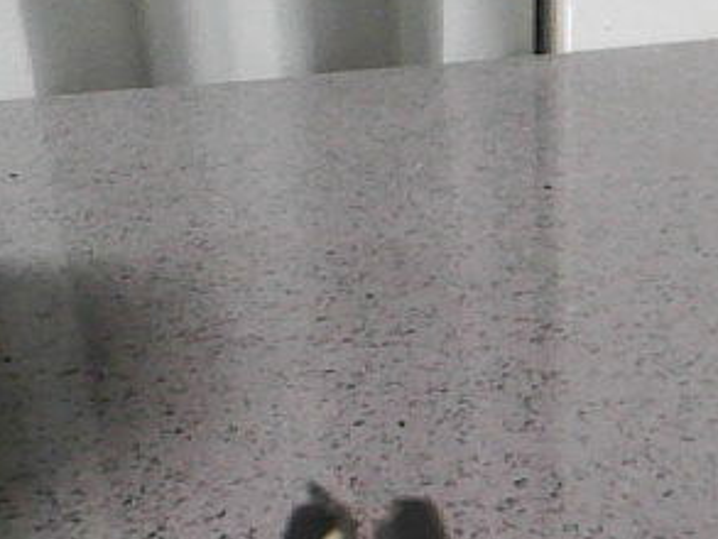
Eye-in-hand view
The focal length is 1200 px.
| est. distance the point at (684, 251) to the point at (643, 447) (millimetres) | 123 |
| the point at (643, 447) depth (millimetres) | 293 |
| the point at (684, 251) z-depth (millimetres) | 399 |
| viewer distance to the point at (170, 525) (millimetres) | 276 |
